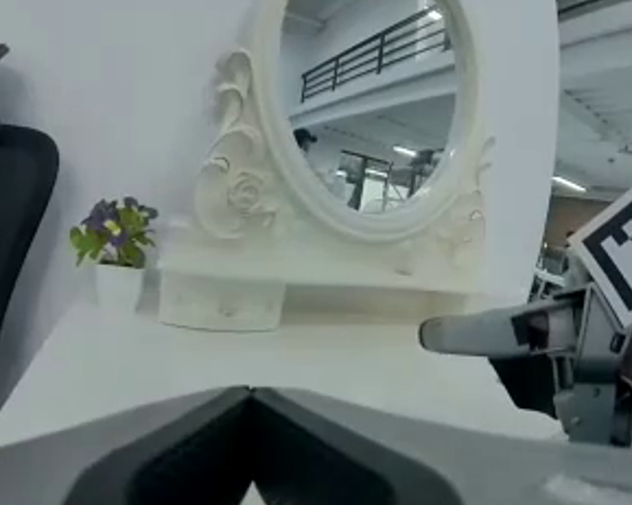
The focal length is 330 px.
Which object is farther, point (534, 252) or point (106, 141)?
point (534, 252)

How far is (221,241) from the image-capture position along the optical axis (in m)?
0.513

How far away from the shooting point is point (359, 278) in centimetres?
54.0

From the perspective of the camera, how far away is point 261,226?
54.0 cm

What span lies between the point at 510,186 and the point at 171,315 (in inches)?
32.83

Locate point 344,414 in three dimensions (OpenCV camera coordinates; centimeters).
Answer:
(0.9, 4.7, 9.3)

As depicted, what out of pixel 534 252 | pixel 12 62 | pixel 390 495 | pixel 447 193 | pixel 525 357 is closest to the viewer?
pixel 390 495

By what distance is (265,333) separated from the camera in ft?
1.510

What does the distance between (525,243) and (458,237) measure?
1.054ft

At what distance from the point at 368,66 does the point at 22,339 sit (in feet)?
2.821

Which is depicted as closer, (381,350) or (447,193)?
(381,350)

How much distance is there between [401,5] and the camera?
60.5 centimetres

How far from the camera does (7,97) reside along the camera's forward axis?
1.256ft

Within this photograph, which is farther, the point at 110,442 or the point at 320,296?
the point at 320,296

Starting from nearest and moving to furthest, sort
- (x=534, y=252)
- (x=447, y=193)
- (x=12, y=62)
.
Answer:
(x=12, y=62) → (x=447, y=193) → (x=534, y=252)

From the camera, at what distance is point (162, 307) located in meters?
0.395

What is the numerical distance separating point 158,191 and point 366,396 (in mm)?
459

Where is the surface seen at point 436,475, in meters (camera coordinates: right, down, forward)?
(0.026, 0.046, 0.063)

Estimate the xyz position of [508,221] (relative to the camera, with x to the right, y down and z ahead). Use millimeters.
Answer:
(500, -71, 827)

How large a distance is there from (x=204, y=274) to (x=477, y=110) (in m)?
0.670

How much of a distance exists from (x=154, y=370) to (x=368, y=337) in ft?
1.097

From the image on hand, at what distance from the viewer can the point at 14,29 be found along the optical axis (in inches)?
14.06

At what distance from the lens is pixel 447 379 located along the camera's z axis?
0.439 metres
